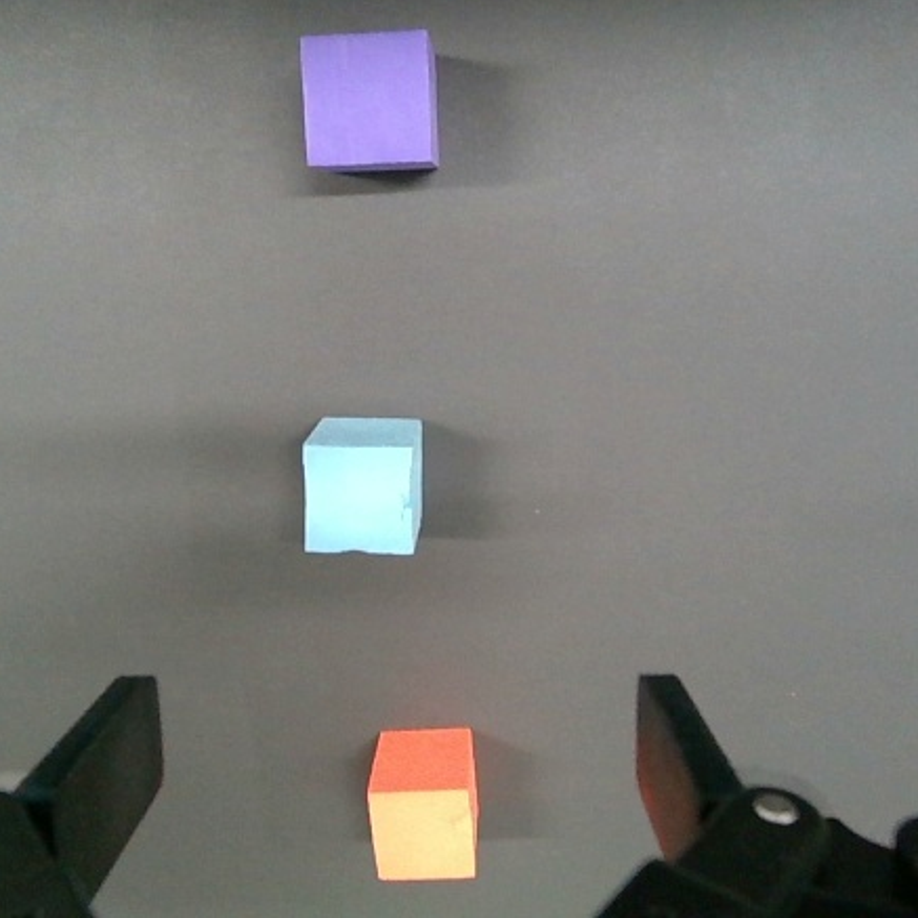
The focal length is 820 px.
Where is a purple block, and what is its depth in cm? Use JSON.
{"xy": [368, 97], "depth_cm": 38.5}
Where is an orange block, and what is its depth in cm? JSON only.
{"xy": [425, 805], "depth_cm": 47.2}
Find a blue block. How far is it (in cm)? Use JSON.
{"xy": [364, 486], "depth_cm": 42.5}
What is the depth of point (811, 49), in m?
0.421
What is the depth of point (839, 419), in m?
0.463
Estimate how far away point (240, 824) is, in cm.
55.1
